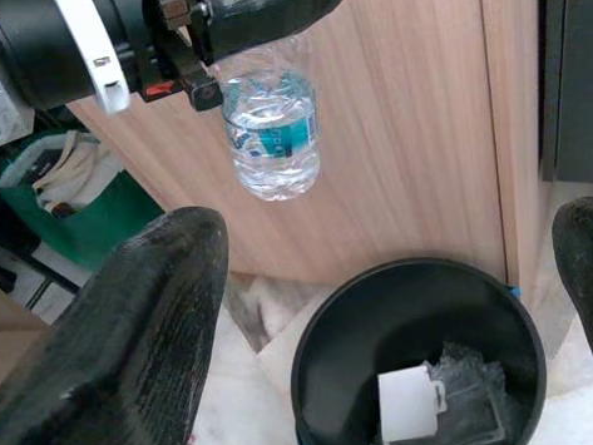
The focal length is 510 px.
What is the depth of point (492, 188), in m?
0.53
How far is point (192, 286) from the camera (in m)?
0.08
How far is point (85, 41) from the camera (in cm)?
17.1
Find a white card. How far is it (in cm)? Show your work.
Location: (409, 401)
Edges: (403, 370), (417, 437)
Size in the image = sqrt((417 - 403)**2 + (437 - 370)**2) = 68 px
Real size ~ 8.6 cm
Distance = focal length * real size / size in the image = 510 * 8.6 / 68 = 64.5 cm
